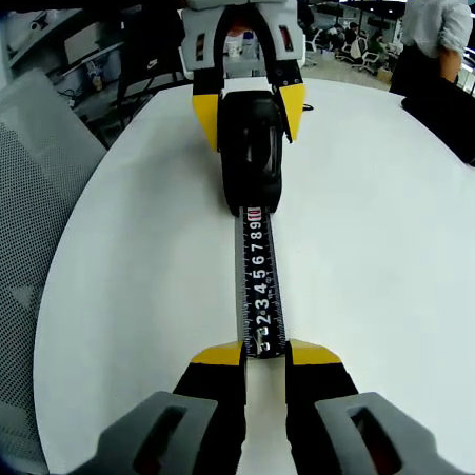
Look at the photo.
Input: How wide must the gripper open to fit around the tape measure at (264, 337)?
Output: approximately 0.022 m
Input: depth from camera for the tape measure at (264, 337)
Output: approximately 0.118 m
